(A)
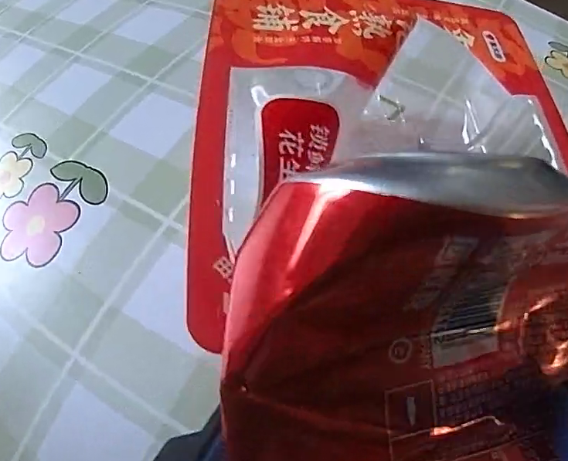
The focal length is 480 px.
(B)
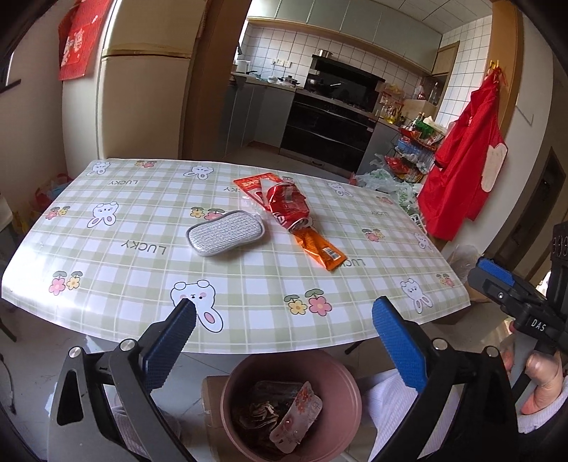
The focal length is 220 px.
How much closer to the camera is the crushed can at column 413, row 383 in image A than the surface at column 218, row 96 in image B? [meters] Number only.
0.940
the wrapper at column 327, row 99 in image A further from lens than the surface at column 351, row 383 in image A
Yes.
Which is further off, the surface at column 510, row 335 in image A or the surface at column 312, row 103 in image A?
surface at column 312, row 103 in image A
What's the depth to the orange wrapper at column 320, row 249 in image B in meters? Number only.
0.449
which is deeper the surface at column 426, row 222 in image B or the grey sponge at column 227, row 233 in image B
surface at column 426, row 222 in image B
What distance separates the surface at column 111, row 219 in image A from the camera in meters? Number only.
0.183
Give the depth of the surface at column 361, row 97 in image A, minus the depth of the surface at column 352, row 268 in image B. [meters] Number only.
-0.299
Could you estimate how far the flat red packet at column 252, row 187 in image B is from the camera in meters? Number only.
0.507
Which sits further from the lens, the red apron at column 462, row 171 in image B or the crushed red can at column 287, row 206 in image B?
red apron
